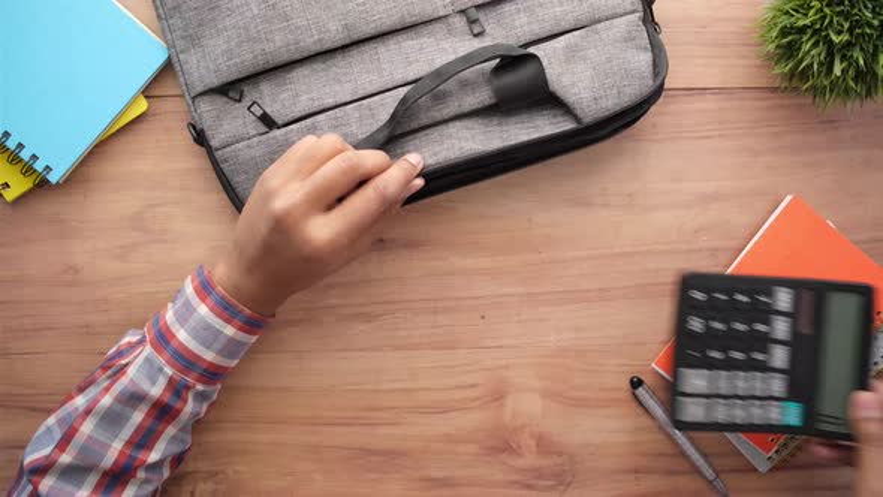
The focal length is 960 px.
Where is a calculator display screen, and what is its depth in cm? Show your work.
Position in the image: (838, 358)
Opposite edges: (829, 430), (846, 294)
Span in pixels = √((846 − 829)² + (430 − 294)²) = 137 px
Actual span ≈ 10.4 cm
Distance from the camera = focal length × actual span ÷ span in pixels = 960 × 10.4 ÷ 137 = 72.9 cm
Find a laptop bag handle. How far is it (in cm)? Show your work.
Position in the image: (505, 84)
Opposite edges: (356, 144), (542, 63)
Span in pixels = √((542 − 356)² + (144 − 63)²) = 203 px
Actual span ≈ 16.1 cm
Distance from the camera = focal length × actual span ÷ span in pixels = 960 × 16.1 ÷ 203 = 76.1 cm
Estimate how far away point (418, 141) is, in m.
0.78
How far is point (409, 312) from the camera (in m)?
0.82
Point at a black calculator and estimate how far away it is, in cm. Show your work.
Position in the image: (770, 354)
Opposite edges: (675, 361), (870, 346)
Span in pixels = √((870 − 675)² + (361 − 346)²) = 196 px
Actual span ≈ 15.0 cm
Distance from the camera = focal length × actual span ÷ span in pixels = 960 × 15.0 ÷ 196 = 73.5 cm
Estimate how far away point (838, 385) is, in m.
0.73
